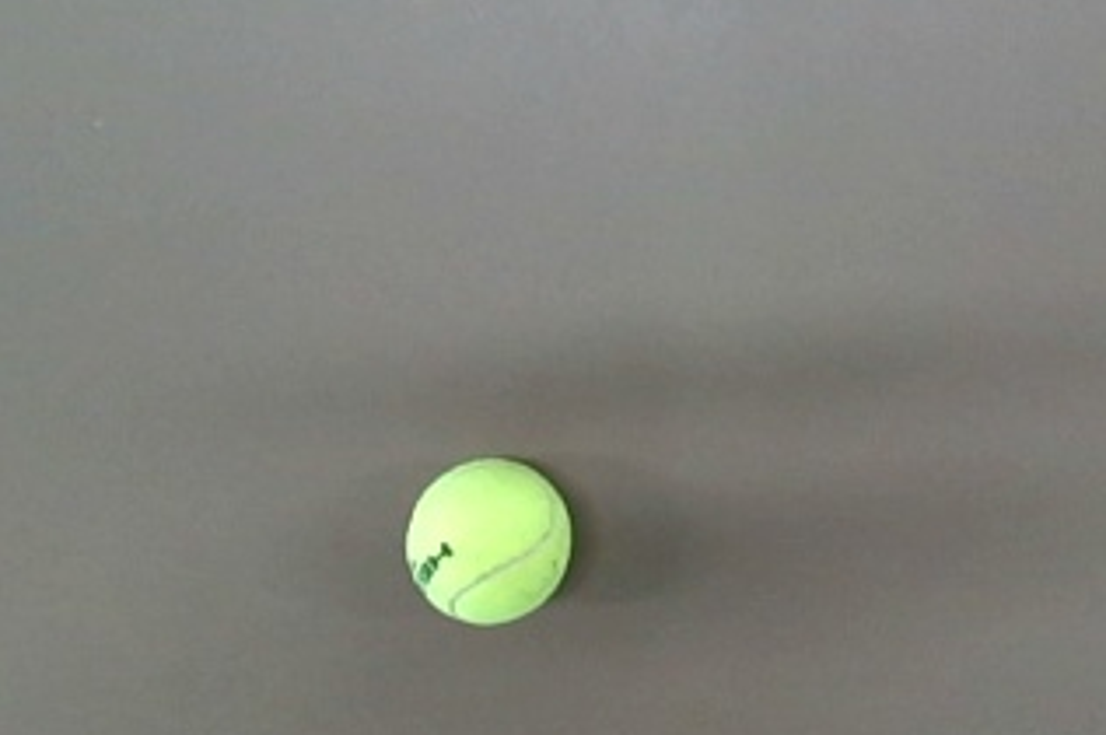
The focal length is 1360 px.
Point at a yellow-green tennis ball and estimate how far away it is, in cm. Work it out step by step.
Position in the image: (491, 530)
Endpoints: (488, 460), (488, 624)
Size in the image = 624 - 460 = 164 px
True size ≈ 6.6 cm
Depth = focal length × true size / size in the image = 1360 × 6.6 / 164 = 54.7 cm
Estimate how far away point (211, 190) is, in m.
0.570
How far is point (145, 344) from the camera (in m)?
0.579
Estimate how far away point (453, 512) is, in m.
0.539
